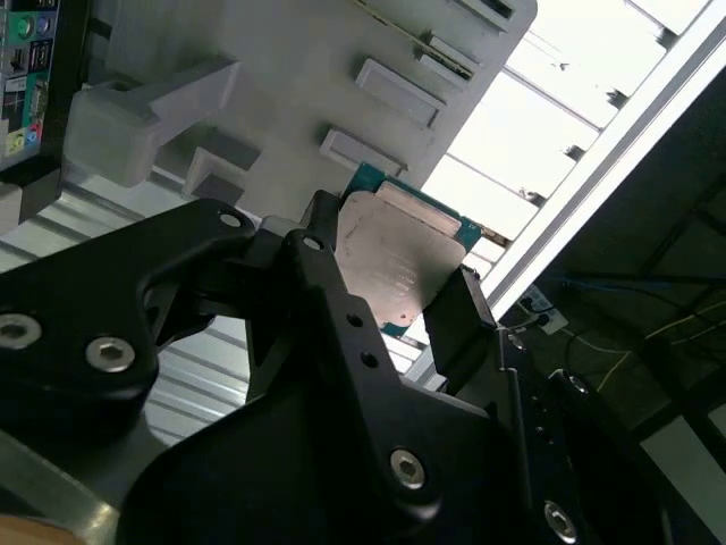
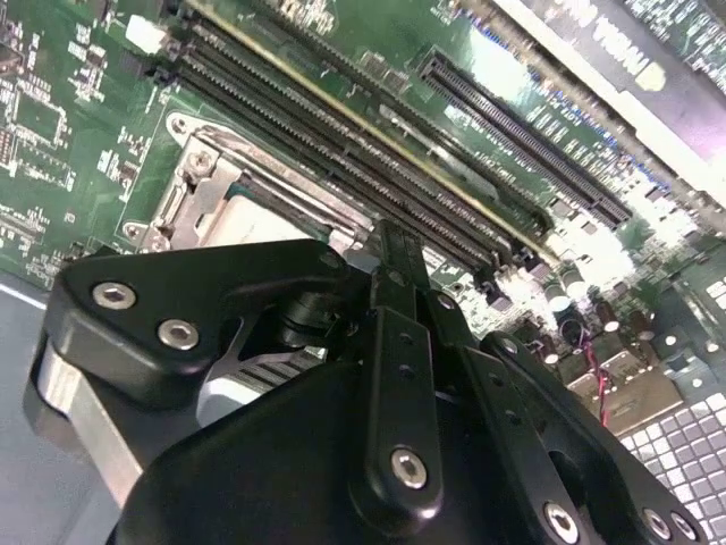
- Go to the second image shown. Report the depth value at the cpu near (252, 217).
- The distance from the camera to the cpu near (252, 217) is 0.174 metres.
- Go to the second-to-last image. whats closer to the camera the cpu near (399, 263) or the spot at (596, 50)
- Of the two, the cpu near (399, 263) and the spot at (596, 50), the one nearest the camera is the cpu near (399, 263).
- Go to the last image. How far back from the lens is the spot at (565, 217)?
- The depth of the spot at (565, 217) is 0.171 metres.
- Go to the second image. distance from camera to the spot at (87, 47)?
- In camera coordinates, the spot at (87, 47) has a depth of 0.149 metres.
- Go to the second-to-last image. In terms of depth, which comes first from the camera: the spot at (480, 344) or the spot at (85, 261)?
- Of the spot at (480, 344) and the spot at (85, 261), the lower depth value goes to the spot at (85, 261).
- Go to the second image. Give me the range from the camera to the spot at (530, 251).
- The z-distance from the camera to the spot at (530, 251) is 0.165 metres.
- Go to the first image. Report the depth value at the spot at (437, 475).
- Relative to the camera, the spot at (437, 475) sits at a depth of 0.065 metres.
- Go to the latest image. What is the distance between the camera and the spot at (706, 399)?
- Measured from the camera, the spot at (706, 399) is 0.168 metres away.
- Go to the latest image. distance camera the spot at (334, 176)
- Seen from the camera, the spot at (334, 176) lies at a depth of 0.166 metres.
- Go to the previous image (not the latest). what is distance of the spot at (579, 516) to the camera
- Measured from the camera, the spot at (579, 516) is 0.071 metres away.
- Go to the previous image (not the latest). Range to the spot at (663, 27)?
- The spot at (663, 27) lies at roughly 0.265 metres from the camera.
